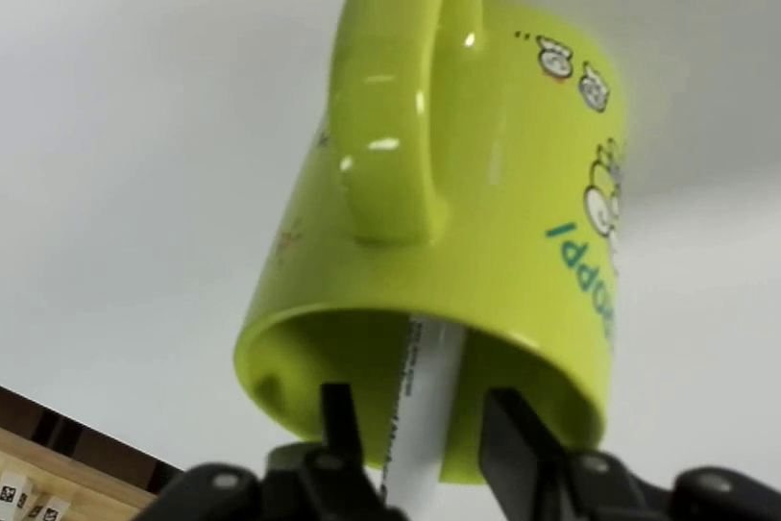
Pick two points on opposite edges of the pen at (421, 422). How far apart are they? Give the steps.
True span ≈ 1.4 cm
Endpoints: (393, 417), (447, 428)
Span in the image = √((447 − 393)² + (428 − 417)²) = 55 px
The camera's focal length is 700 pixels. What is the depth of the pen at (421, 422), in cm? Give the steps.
Distance from the camera = focal length × true span / span in the image = 700 × 1.4 / 55 = 17.8 cm
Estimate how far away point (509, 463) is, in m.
0.16
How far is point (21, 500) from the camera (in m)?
1.04
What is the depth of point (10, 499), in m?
1.03
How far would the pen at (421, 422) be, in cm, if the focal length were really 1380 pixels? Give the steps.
Distance from the camera = focal length × true span / span in the image = 1380 × 1.4 / 55 = 35.1 cm
